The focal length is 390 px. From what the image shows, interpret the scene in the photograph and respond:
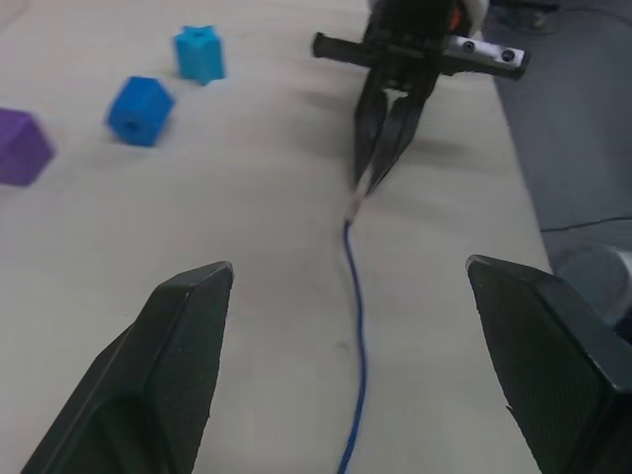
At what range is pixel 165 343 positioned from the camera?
62 millimetres

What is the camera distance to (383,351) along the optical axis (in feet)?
0.531

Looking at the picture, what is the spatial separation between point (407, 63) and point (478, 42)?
36 millimetres

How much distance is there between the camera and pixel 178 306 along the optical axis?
0.070m

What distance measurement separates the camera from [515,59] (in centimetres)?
19.5

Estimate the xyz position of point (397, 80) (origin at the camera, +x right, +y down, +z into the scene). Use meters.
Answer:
(0.046, -0.087, 0.217)

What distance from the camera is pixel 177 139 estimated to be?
250mm

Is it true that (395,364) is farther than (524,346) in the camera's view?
Yes

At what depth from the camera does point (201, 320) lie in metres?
0.075

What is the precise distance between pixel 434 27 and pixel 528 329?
0.553 ft

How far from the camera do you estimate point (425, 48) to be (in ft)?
0.643

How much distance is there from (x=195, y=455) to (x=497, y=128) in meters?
0.269

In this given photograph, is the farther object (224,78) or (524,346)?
(224,78)

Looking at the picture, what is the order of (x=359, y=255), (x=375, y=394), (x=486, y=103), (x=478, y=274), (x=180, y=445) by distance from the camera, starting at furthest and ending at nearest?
(x=486, y=103) > (x=359, y=255) > (x=375, y=394) > (x=478, y=274) > (x=180, y=445)

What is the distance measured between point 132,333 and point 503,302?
0.073 meters

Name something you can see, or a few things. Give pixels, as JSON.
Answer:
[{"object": "lace", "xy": [359, 329]}]

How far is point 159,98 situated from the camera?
0.234 meters

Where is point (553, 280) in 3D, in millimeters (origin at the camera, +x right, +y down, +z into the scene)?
(47, 9, 75)
